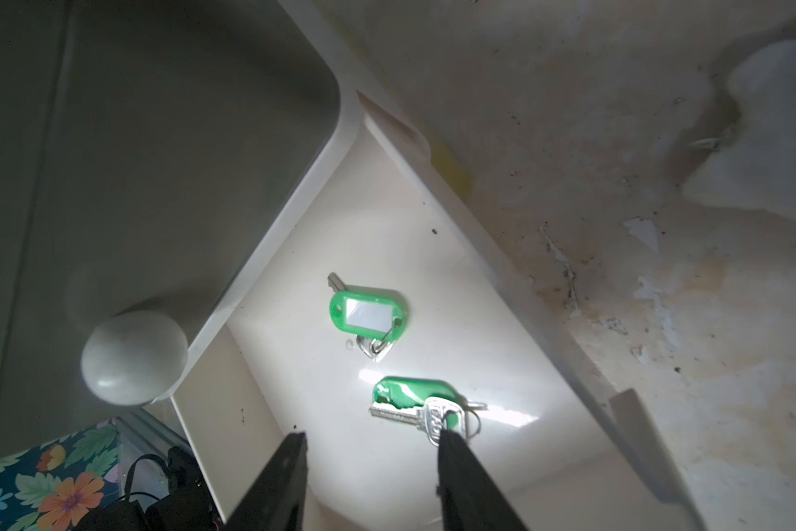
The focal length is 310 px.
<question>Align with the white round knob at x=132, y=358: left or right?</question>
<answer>Left</answer>
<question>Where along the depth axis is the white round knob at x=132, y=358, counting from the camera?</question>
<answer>9.3 cm</answer>
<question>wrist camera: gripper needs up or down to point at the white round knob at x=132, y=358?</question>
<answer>Up</answer>
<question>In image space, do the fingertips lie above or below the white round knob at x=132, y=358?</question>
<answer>Below</answer>
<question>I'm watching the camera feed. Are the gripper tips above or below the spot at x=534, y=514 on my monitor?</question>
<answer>Above</answer>
